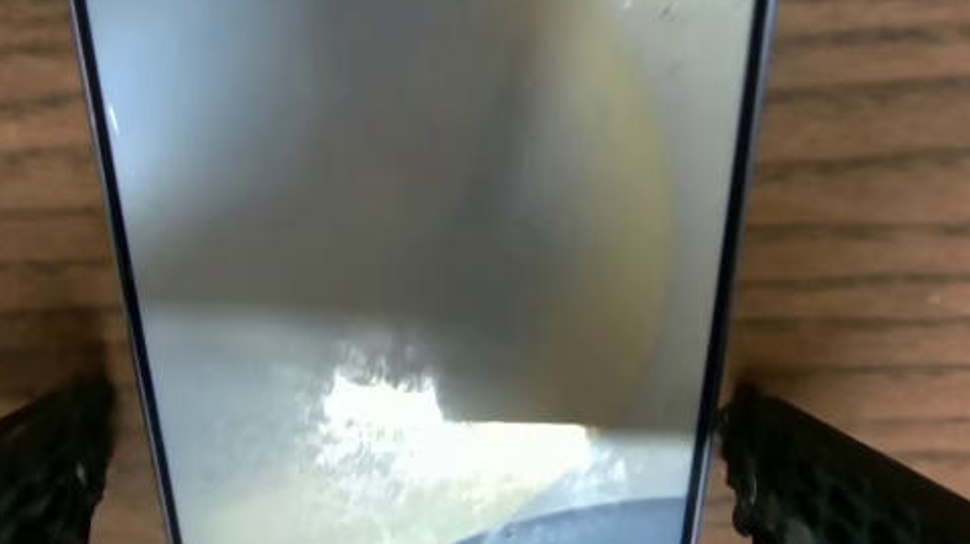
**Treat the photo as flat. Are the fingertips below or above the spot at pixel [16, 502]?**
above

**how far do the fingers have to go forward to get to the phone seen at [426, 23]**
0.008 meters

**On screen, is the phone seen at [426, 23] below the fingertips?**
no

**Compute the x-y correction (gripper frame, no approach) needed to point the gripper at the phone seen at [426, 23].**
right 0.001 meters, then up 0.056 meters

